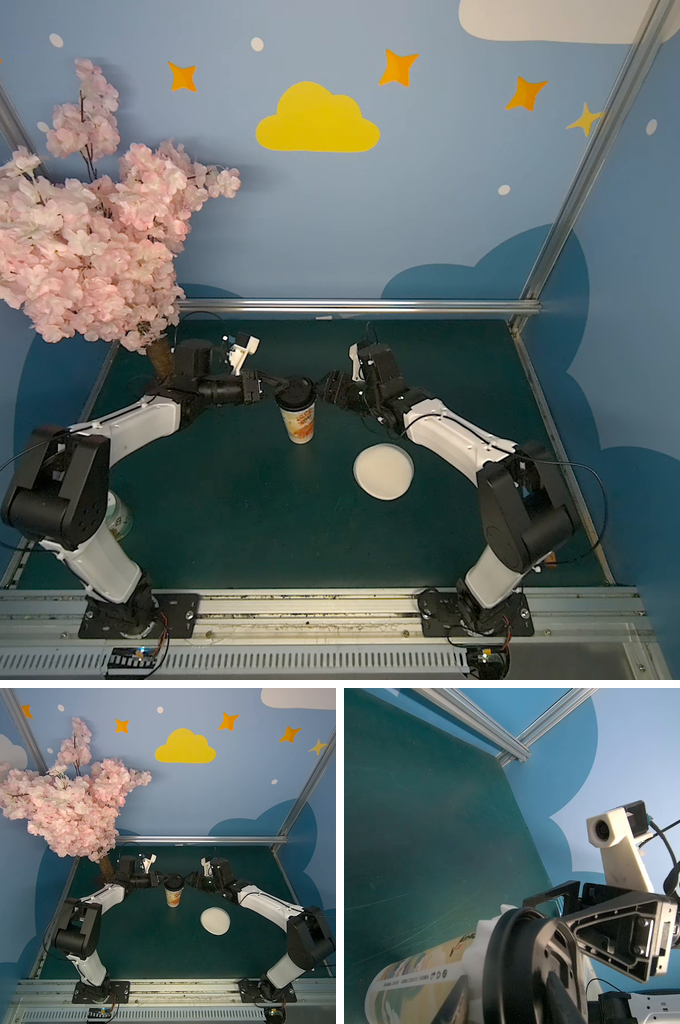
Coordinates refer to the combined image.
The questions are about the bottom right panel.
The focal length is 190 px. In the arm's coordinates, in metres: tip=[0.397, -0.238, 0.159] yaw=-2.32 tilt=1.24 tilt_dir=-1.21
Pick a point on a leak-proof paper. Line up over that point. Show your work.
Leak-proof paper: pixel (482, 930)
Where the gripper would land: (508, 971)
Error right in the picture ≈ -0.009 m
Error up in the picture ≈ 0.019 m
Picture right, in the arm's axes = (cos(yaw), sin(yaw)) = (cos(-2.32), sin(-2.32)) = (-0.681, -0.732)
Picture up, in the arm's axes = (-sin(yaw), cos(yaw)) = (0.732, -0.681)
Move = error right × picture right + error up × picture up = -0.009 × (-0.681, -0.732) + 0.019 × (0.732, -0.681) = (0.020, -0.006) m
Goal = tip + move = (0.397, -0.238) + (0.020, -0.006) = (0.417, -0.244) m
Distance to move = √(0.020² + (-0.006)²) = 0.021 m
Lined up to begin with (within 0.02 m)? 0.021 ≥ 0.02, so no
